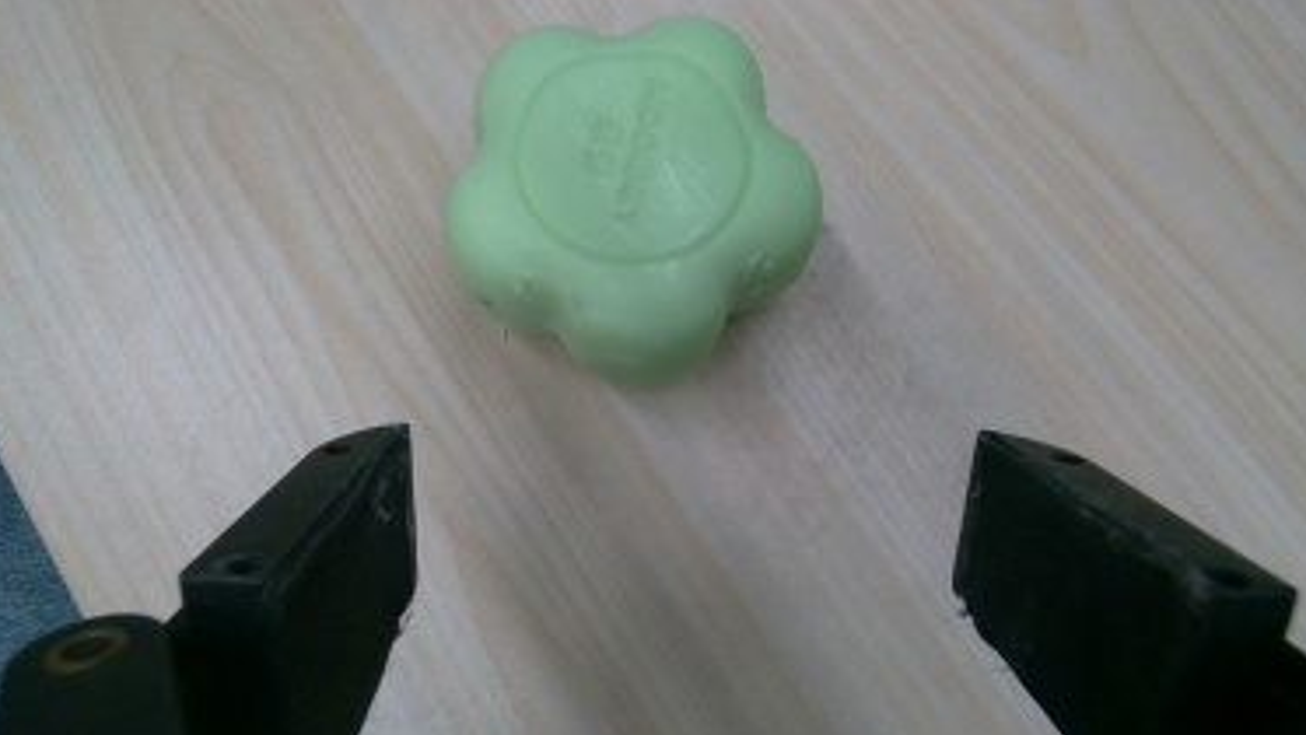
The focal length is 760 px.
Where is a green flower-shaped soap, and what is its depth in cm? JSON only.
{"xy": [631, 225], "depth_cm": 12.2}
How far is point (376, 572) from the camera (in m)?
0.083
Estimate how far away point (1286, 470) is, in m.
0.152
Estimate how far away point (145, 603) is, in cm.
14.5
